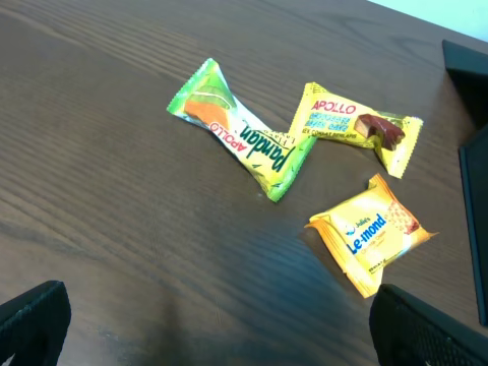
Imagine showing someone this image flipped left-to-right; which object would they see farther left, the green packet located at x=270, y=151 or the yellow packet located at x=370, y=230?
the yellow packet
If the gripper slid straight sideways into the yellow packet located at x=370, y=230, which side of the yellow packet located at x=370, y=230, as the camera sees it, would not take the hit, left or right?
right
